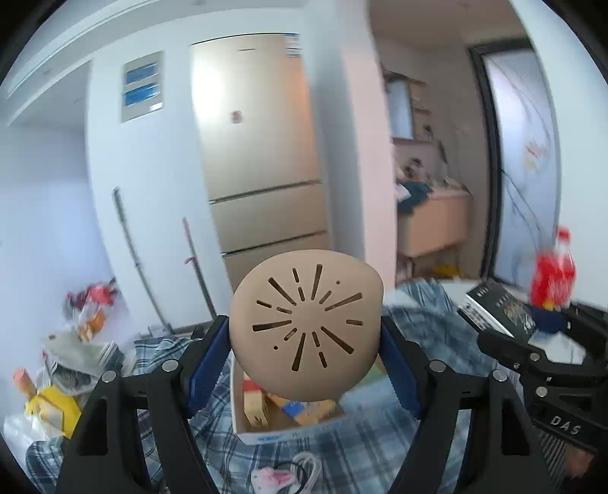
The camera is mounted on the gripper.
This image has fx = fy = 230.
**Could you estimate how far pixel [349, 97] is from the camera? (in m)**
Approx. 1.04 meters

**Can you tell how far the cardboard box at [289, 422] is from the camera? (in m)**
Approx. 0.26 meters

